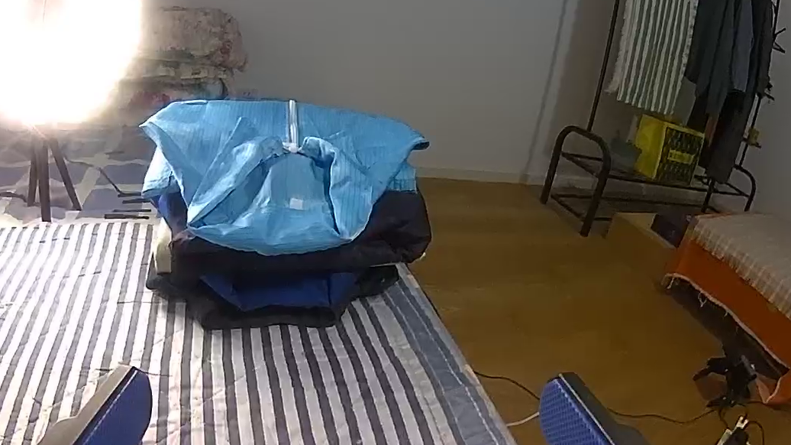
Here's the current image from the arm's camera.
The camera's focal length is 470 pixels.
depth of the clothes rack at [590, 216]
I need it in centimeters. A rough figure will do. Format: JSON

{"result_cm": 182}

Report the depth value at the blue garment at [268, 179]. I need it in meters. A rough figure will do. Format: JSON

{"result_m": 0.45}

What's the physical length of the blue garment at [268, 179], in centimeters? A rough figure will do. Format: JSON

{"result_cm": 31}

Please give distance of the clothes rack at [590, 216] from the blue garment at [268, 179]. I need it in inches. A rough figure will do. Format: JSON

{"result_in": 71}

